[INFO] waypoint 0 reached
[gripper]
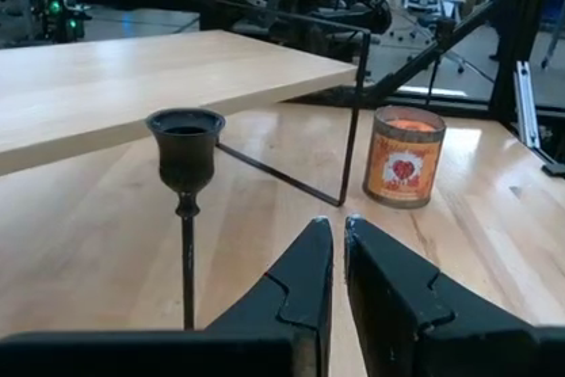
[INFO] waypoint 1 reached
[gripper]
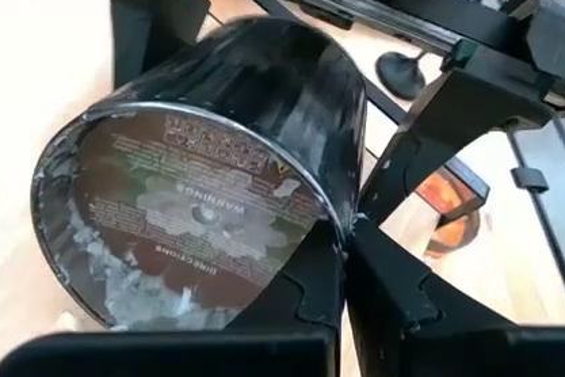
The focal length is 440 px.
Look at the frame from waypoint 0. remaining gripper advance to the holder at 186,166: 3 inches.
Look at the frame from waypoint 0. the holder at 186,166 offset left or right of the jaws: Left: 2 inches.
